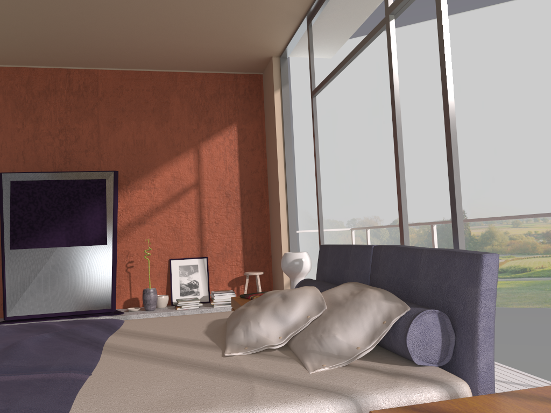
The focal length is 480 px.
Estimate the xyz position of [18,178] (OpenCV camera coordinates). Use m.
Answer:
(-2.75, -0.30, 5.10)

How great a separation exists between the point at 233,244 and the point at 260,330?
4016mm

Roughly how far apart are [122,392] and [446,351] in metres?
1.06

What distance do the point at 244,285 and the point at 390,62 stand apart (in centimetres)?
368

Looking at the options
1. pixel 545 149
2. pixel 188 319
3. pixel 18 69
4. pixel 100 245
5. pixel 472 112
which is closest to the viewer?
pixel 188 319

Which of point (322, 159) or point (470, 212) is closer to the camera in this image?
point (470, 212)

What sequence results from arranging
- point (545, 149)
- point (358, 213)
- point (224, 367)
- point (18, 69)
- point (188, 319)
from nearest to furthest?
1. point (224, 367)
2. point (188, 319)
3. point (18, 69)
4. point (545, 149)
5. point (358, 213)

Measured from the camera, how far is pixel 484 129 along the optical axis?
66.4 feet

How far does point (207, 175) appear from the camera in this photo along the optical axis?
5.95 m

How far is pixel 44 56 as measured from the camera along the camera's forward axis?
533cm

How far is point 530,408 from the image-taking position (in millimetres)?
1187

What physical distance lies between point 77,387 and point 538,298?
21.0 meters

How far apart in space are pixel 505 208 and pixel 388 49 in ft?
62.2

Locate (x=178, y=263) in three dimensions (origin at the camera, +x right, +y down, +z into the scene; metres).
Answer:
(-1.17, 0.69, 5.77)

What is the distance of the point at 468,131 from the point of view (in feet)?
67.2

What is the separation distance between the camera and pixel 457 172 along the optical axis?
2.45 meters

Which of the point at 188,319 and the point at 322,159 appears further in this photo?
the point at 322,159

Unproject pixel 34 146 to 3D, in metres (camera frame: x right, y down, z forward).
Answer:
(-2.79, -0.70, 5.52)

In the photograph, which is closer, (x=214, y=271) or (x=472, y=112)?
(x=214, y=271)

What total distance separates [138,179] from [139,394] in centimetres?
459

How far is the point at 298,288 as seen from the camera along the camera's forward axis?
215cm

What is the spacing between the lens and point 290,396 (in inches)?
53.3

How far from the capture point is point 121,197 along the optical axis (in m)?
5.70
